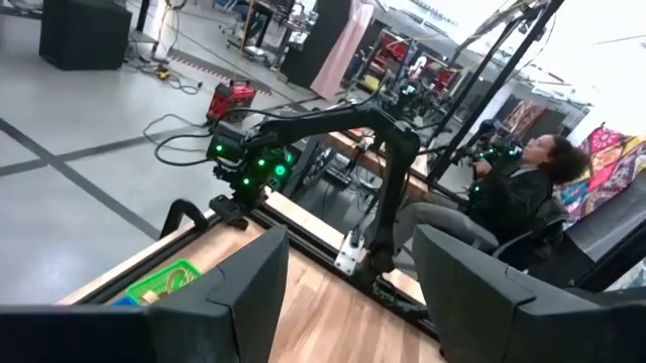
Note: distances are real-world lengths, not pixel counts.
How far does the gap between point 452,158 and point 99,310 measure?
2.178 meters

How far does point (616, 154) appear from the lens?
11.209 feet

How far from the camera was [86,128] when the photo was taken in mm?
2282

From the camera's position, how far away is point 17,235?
1.430 m

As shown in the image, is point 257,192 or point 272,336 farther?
point 257,192

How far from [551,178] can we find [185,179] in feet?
7.816

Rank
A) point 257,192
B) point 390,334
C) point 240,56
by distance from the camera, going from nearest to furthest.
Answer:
point 257,192 → point 390,334 → point 240,56

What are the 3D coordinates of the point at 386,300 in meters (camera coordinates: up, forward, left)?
(-0.286, 0.797, -0.150)

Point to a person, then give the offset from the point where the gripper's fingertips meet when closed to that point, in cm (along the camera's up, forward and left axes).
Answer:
[525, 187], offset (0.2, 178.5, -116.1)

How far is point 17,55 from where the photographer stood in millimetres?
2611

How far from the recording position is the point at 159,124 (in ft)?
9.196

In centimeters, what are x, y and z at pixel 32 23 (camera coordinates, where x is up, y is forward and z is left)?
(159.0, 320.7, 289.1)

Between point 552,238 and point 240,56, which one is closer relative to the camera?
point 552,238

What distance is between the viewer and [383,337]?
2.337 feet

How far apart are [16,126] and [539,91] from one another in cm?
556.0

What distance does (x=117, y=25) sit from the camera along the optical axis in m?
3.006

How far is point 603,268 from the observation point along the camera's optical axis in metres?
0.613

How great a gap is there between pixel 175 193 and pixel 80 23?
1.816m
